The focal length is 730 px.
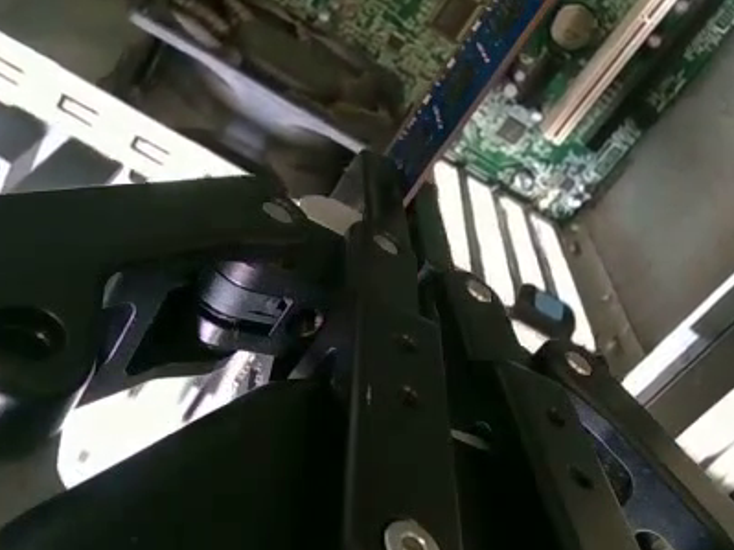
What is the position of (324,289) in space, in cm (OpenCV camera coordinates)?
(-0.6, 0.2, 11.1)

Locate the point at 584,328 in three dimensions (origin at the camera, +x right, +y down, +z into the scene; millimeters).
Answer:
(90, 22, 305)

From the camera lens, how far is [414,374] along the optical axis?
0.284 feet

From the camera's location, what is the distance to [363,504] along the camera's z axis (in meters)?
0.066

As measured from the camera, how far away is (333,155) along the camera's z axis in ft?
0.725

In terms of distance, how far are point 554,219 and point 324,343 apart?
0.306m

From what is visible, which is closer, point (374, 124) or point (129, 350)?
point (129, 350)

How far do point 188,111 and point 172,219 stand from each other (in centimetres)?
12.3

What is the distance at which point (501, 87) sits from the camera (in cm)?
34.6

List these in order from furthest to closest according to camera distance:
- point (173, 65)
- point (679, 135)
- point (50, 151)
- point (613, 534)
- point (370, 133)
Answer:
point (50, 151), point (679, 135), point (370, 133), point (173, 65), point (613, 534)

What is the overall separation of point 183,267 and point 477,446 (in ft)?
0.144

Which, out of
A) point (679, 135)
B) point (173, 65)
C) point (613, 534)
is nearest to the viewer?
point (613, 534)

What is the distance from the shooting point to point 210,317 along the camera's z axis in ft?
0.347

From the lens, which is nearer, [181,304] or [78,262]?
[78,262]

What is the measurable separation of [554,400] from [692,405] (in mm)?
170

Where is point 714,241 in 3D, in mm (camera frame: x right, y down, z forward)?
(134, -13, 281)

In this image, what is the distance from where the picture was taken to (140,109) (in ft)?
0.648

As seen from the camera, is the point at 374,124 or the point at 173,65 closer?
the point at 173,65

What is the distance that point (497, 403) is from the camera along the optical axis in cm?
9.3

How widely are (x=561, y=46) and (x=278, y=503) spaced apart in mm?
308

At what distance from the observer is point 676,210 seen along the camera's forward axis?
0.312m

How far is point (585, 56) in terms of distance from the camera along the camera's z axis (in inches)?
13.20

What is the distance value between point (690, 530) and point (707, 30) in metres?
0.298
